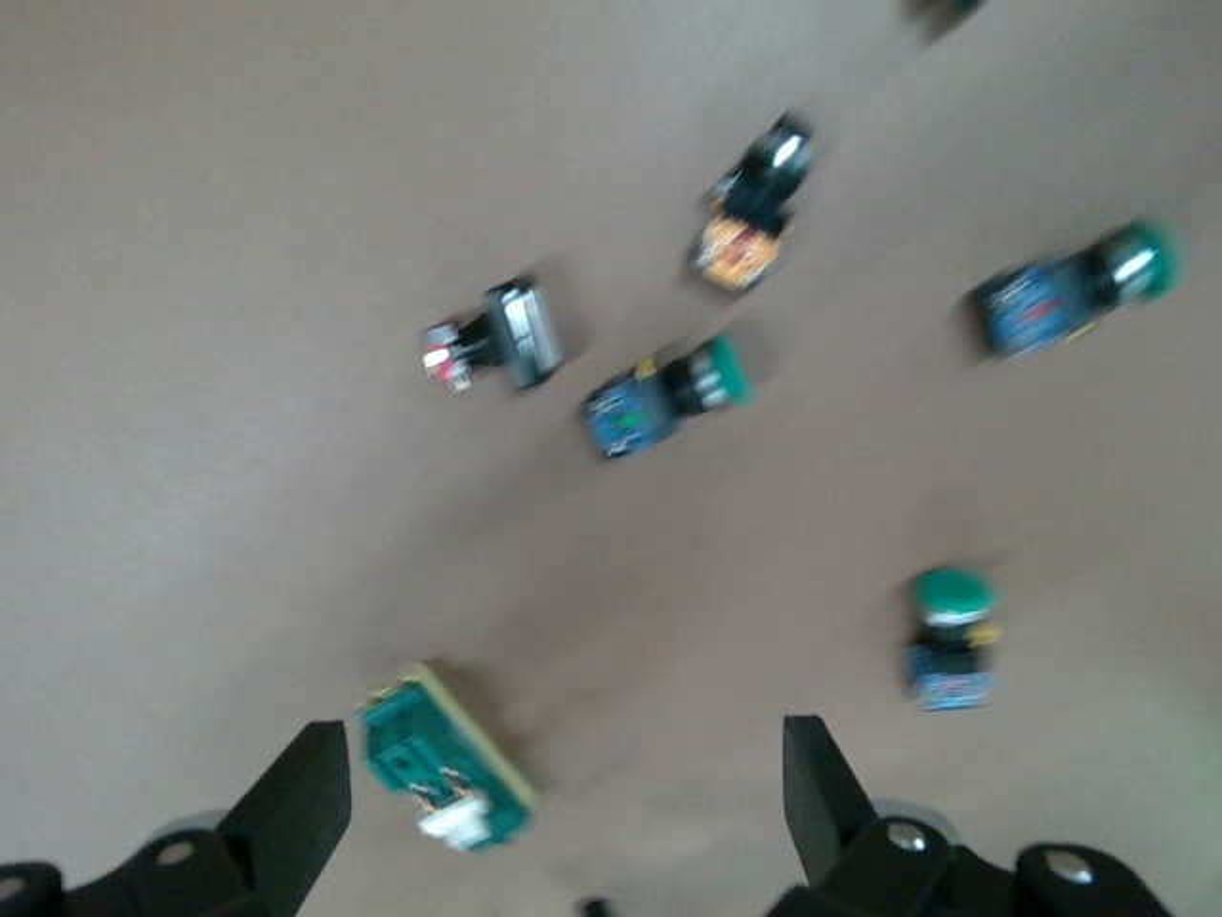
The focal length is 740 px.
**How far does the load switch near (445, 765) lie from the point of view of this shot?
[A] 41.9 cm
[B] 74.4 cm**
[A]

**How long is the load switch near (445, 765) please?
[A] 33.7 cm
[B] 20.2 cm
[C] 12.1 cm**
[C]

